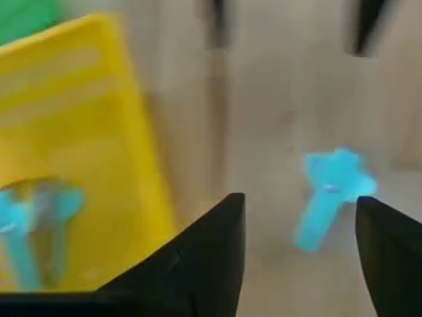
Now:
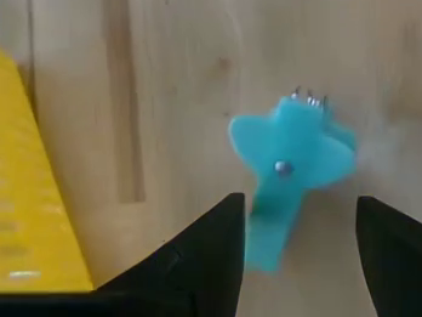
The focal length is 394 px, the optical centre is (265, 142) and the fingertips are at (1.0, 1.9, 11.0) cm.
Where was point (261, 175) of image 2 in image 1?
[317, 191]
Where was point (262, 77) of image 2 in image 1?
[314, 128]
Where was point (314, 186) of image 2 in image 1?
[349, 201]
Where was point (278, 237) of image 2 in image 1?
[325, 228]
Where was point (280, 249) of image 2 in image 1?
[322, 238]
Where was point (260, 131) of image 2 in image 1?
[326, 164]
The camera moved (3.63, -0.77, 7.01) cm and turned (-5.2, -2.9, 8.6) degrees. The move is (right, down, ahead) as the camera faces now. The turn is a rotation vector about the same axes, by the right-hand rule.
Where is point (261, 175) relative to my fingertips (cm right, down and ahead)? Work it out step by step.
In image 1: (317, 191)
Lens distortion: small
Without the rotation = (317, 191) rotated by (5.2, 2.9, -8.6) degrees = (341, 146)
Disparity in x = 341 − 261 = 80 px
Pixels from centre = 341 − 265 = 76 px
Depth = (focal length × move right − pixels from centre × move ahead) / disparity = (394 × 3.63 − 76 × 7.01) / 80 = (1430.22 − 532.76) / 80 = 897.46 / 80 = 11.2 cm
Right of the camera = (x − centre x) × depth / focal length = (261 − 265) × 11.2 / 394 = -0.1 cm
Down from the camera = (y − centre y) × depth / focal length = (175 − 142) × 11.2 / 394 = 0.9 cm
From the fingertips = (right, down, depth) − fingertips = (-0.1, 0.9, 11.2) − (1.0, 1.9, 11.0) = (-1.1, -1.0, 0.2) cm
If I closed now, would that point be between the fingertips? maybe
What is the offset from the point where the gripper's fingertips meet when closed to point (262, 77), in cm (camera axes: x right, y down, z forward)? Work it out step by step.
In image 1: (314, 128)
Lens distortion: small
Without the rotation = (314, 128) rotated by (5.2, 2.9, -8.6) degrees = (329, 83)
Disparity in x = 329 − 262 = 67 px
Pixels from centre = 329 − 265 = 64 px
Depth = (focal length × move right − pixels from centre × move ahead) / disparity = (394 × 3.63 − 64 × 7.01) / 67 = (1430.22 − 448.64) / 67 = 981.58 / 67 = 14.7 cm
Right of the camera = (x − centre x) × depth / focal length = (262 − 265) × 14.7 / 394 = -0.1 cm
Down from the camera = (y − centre y) × depth / focal length = (77 − 142) × 14.7 / 394 = -2.4 cm
From the fingertips = (right, down, depth) − fingertips = (-0.1, -2.4, 14.7) − (1.0, 1.9, 11.0) = (-1.1, -4.3, 3.7) cm
If I closed now, would that point be between the fingertips? no
